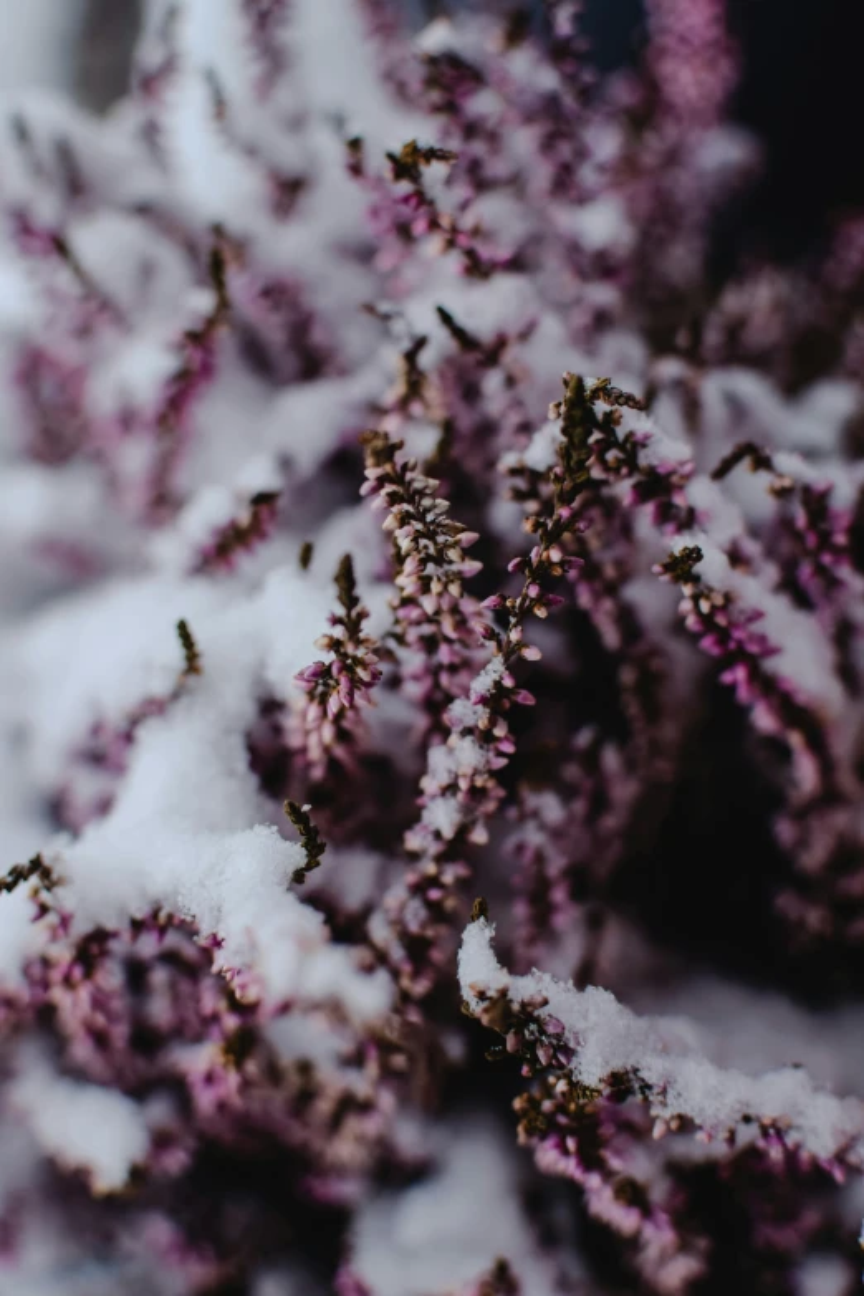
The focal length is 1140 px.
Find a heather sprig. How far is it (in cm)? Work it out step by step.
Location: (424, 576)
Edges: (381, 431), (441, 725)
Span in the image = sqrt((441 - 381)**2 + (725 - 431)**2) = 300 px
Physical span ~ 5.0 cm
Depth = focal length * physical span / span in the image = 1140 * 5.0 / 300 = 19.0 cm
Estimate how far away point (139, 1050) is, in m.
0.26
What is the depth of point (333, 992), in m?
0.21
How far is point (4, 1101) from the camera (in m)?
0.27
